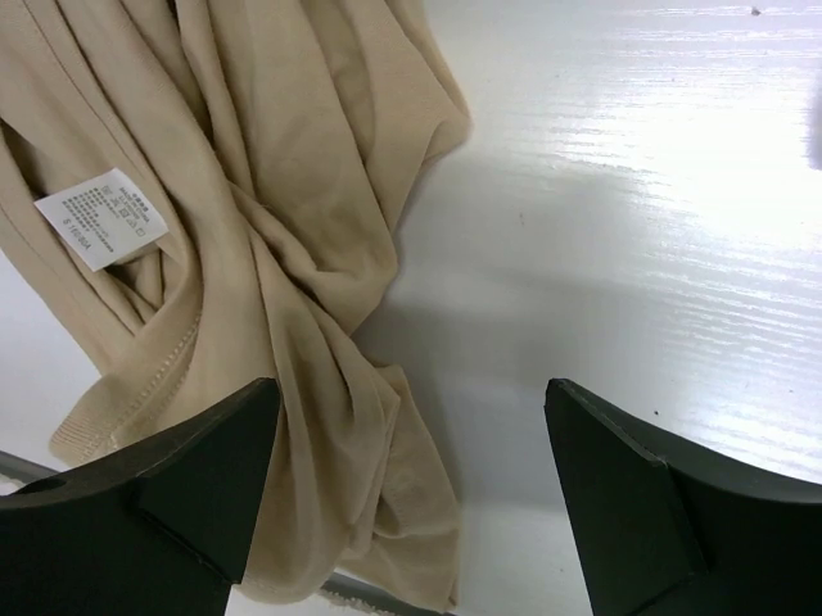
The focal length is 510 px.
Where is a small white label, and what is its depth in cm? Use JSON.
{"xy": [104, 217], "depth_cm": 19.9}
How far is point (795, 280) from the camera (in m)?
0.150
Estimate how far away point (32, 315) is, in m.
0.259
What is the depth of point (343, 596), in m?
0.231
